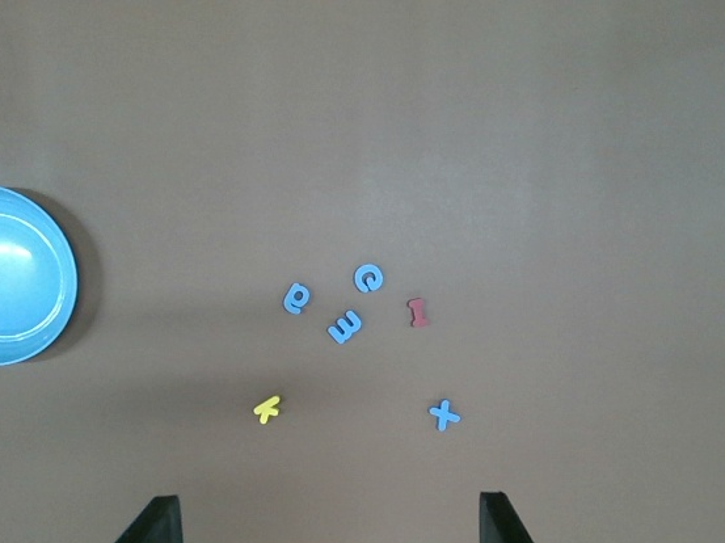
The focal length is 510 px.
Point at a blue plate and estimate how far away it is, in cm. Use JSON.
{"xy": [8, 259], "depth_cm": 56.1}
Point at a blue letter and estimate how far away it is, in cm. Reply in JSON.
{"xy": [345, 331], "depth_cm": 58.5}
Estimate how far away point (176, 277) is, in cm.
57.7
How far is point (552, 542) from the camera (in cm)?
63.5
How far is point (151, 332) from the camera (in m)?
0.584
